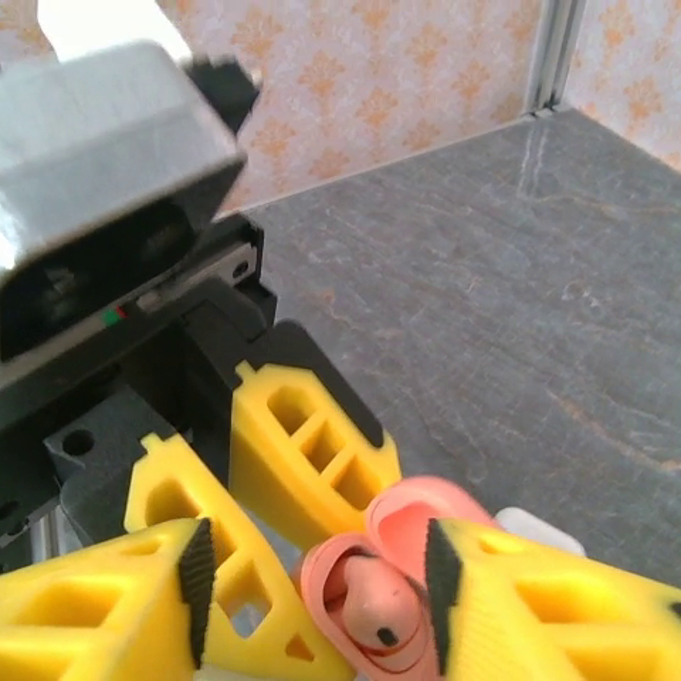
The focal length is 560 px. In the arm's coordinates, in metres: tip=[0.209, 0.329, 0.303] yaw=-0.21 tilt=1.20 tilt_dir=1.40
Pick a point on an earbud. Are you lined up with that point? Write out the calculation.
Earbud: at (375, 610)
Going straight down, the gripper lands at: (330, 590)
Error right in the picture ~ 0.009 m
Error up in the picture ~ -0.003 m
Picture right, in the arm's axes = (cos(yaw), sin(yaw)) = (cos(-0.21), sin(-0.21)) = (0.978, -0.208)
Picture up, in the arm's axes = (-sin(yaw), cos(yaw)) = (0.208, 0.978)
Move = error right * picture right + error up * picture up = 0.009 * (0.978, -0.208) + (-0.003) * (0.208, 0.978) = (0.008, -0.005) m
New position = tip + move = (0.209, 0.329) + (0.008, -0.005) = (0.217, 0.324) m
Distance to move = sqrt(0.008**2 + (-0.005)**2) = 0.009 m
Lined up (within 0.02 m)? 0.009 < 0.02, so yes
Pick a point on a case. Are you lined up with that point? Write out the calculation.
Case: at (334, 589)
Going straight down, the gripper lands at: (330, 590)
Error right in the picture ~ 0.001 m
Error up in the picture ~ 0.001 m
Picture right, in the arm's axes = (cos(yaw), sin(yaw)) = (cos(-0.21), sin(-0.21)) = (0.978, -0.208)
Picture up, in the arm's axes = (-sin(yaw), cos(yaw)) = (0.208, 0.978)
Move = error right * picture right + error up * picture up = 0.001 * (0.978, -0.208) + 0.001 * (0.208, 0.978) = (0.001, 0.001) m
New position = tip + move = (0.209, 0.329) + (0.001, 0.001) = (0.210, 0.330) m
Distance to move = sqrt(0.001**2 + 0.001**2) = 0.001 m
Lined up (within 0.02 m)? 0.001 < 0.02, so yes
